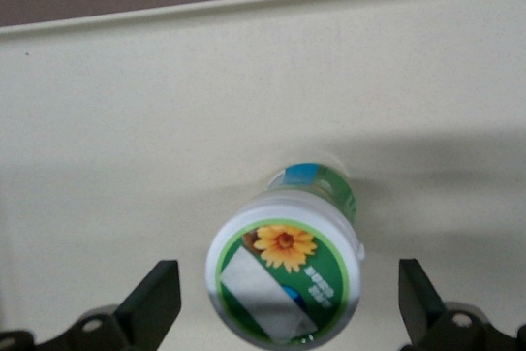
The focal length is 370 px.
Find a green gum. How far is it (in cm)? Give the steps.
Position in the image: (288, 277)
Endpoints: (244, 207), (348, 320)
Apparent size = sqrt((348 - 244)^2 + (320 - 207)^2) = 154 px
Actual size ≈ 5.3 cm
Depth = focal length * actual size / apparent size = 370 * 5.3 / 154 = 12.7 cm
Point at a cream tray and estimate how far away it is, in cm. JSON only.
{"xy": [485, 95], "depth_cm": 19.4}
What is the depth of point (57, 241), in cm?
22.9
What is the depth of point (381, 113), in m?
0.201
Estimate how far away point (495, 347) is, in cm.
9.2
